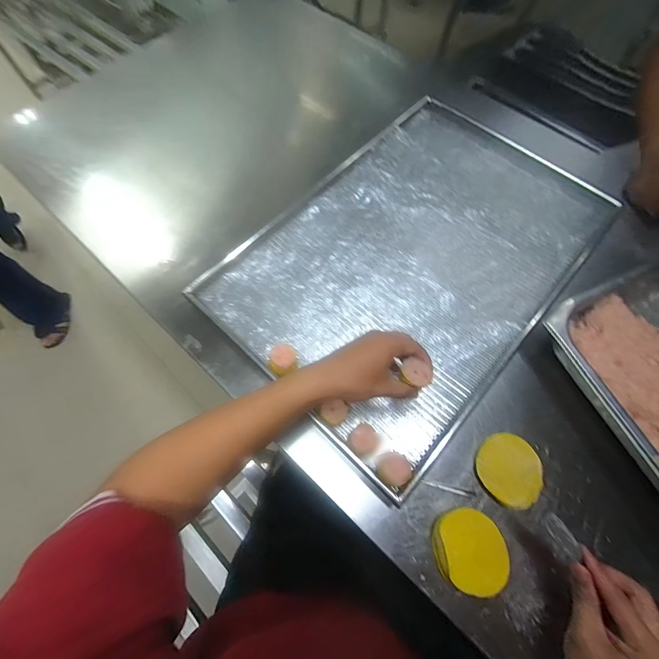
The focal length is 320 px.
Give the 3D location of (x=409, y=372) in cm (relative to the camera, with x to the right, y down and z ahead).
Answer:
(9.3, 5.0, 37.1)

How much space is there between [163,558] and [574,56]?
1533 millimetres

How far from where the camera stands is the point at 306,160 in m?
1.895

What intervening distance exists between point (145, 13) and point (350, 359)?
2410 millimetres

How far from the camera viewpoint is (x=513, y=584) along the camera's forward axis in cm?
37.0

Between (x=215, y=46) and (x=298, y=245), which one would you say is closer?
(x=298, y=245)

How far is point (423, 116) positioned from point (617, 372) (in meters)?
0.558

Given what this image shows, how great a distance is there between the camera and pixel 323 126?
1.717m

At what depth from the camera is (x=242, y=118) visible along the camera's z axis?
1881 millimetres

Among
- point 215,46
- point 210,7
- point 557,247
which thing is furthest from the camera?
point 215,46

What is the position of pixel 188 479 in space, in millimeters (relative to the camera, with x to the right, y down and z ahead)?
(-130, 138, 294)

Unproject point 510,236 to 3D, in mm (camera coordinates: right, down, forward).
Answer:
(303, -157, 536)

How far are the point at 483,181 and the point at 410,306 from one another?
289mm

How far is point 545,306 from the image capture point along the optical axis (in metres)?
0.462

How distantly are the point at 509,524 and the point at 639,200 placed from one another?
1.990ft

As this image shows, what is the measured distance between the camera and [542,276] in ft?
1.642

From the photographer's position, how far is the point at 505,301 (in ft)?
1.610

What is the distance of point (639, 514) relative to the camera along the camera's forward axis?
15.63 inches

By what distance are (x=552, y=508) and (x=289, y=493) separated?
1.078 feet

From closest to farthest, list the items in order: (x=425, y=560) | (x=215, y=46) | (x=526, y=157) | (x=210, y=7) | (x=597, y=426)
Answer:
(x=425, y=560) < (x=597, y=426) < (x=526, y=157) < (x=210, y=7) < (x=215, y=46)

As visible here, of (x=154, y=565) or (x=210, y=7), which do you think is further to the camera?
(x=210, y=7)

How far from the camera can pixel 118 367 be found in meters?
1.640

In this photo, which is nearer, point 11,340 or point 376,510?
point 376,510
